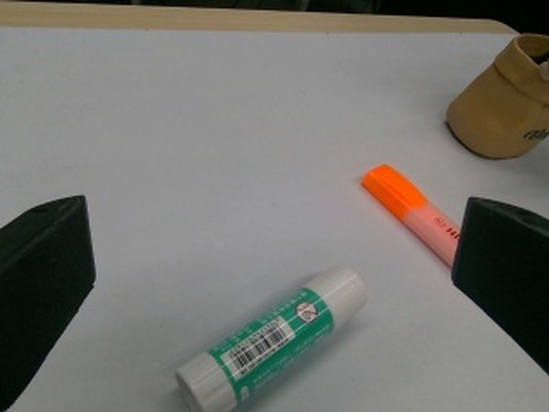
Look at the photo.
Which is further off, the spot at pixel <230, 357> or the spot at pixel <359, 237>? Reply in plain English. The spot at pixel <359, 237> is deeper.
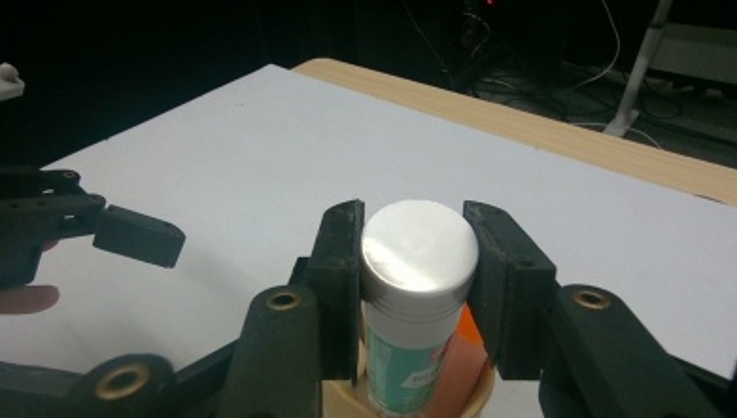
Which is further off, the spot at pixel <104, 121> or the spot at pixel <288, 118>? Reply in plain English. The spot at pixel <104, 121> is deeper.
